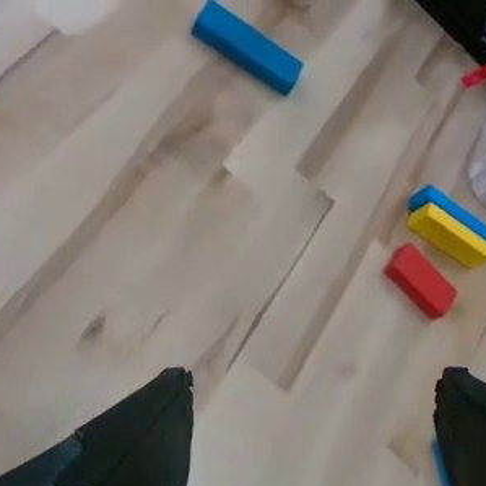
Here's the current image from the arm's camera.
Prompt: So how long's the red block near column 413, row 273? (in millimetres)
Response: 65 mm

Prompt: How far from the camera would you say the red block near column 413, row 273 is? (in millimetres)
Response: 426 mm

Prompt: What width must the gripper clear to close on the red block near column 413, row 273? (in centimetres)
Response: 3.4 cm

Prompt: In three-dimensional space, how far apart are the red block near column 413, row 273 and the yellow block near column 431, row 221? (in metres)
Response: 0.051 m

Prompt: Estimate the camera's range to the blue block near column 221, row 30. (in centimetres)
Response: 40.4 cm

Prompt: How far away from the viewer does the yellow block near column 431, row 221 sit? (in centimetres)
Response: 44.1 cm

